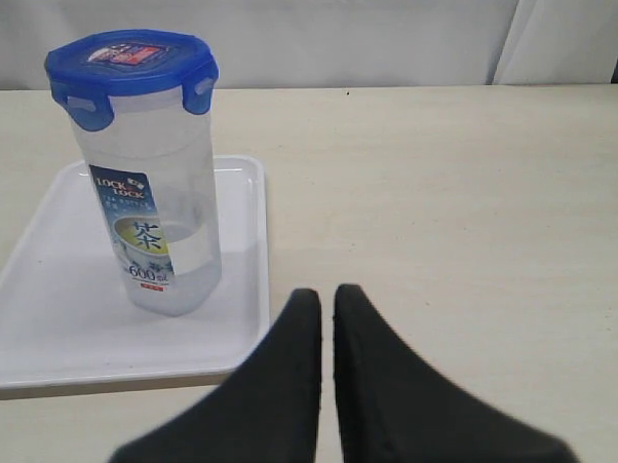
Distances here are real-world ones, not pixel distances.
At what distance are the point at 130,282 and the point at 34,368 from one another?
0.075m

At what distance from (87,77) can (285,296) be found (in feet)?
0.673

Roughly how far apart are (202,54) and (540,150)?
0.430 metres

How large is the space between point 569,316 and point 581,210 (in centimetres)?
14.4

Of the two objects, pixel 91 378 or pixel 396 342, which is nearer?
pixel 396 342

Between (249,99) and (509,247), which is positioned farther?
(249,99)

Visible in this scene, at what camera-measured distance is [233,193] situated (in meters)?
0.477

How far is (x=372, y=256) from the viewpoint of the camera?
0.410 m

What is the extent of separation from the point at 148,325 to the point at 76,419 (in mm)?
72

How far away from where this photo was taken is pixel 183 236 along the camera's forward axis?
1.028 feet

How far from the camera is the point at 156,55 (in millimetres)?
250

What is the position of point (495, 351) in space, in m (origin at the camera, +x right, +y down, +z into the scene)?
(0.122, 0.078, 0.338)

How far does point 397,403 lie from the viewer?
0.224 feet

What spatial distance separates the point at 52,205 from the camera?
450 millimetres

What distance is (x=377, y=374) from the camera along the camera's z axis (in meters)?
0.078

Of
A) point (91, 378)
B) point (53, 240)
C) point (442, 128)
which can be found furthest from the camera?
point (442, 128)

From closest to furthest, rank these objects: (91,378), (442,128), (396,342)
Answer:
1. (396,342)
2. (91,378)
3. (442,128)

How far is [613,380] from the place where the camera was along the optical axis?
0.323 m

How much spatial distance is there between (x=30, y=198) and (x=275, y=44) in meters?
0.354

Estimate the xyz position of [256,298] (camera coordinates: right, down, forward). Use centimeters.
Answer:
(-3.8, 4.8, 37.1)

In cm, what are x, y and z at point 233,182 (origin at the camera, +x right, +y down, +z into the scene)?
(-7.4, -4.8, 49.2)

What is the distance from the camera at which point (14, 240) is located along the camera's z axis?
42.0cm
